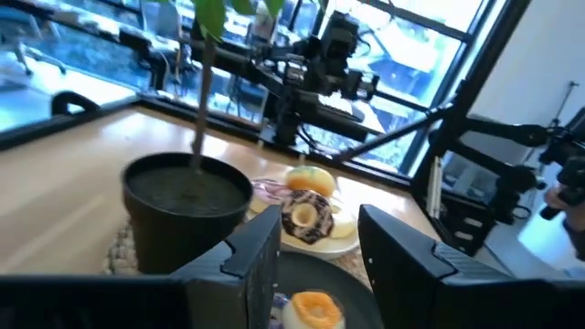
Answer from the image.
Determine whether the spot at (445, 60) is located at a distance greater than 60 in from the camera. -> yes
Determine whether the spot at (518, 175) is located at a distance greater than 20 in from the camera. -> yes
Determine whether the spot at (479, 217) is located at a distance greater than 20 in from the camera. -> yes
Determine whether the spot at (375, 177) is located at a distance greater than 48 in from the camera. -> no
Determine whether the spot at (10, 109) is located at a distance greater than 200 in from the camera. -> no
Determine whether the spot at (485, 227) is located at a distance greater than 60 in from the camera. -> no
